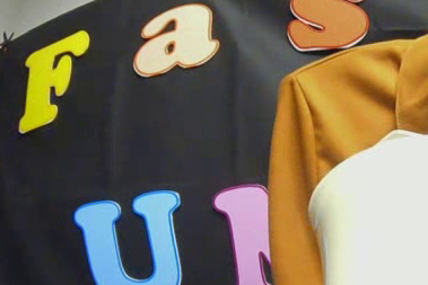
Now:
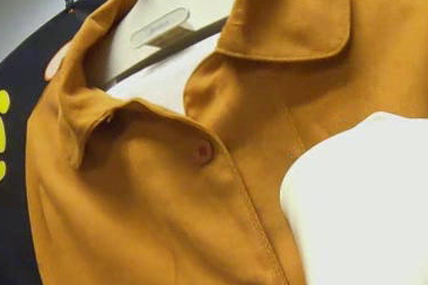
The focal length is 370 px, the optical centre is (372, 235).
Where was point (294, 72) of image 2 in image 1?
out of view
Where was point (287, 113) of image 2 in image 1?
out of view
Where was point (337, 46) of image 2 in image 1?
out of view
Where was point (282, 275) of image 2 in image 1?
out of view
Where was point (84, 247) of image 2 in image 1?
hidden
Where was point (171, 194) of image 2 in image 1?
out of view
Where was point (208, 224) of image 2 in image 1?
out of view
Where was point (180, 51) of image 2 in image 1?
out of view
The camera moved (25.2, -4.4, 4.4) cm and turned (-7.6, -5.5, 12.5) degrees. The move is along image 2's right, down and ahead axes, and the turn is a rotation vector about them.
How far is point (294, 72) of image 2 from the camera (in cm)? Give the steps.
Match in image 1: out of view, so can't triangulate
Depth by eye ≈ 17.2 cm
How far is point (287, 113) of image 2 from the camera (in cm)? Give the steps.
Match in image 1: out of view, so can't triangulate
Depth by eye ≈ 18.1 cm
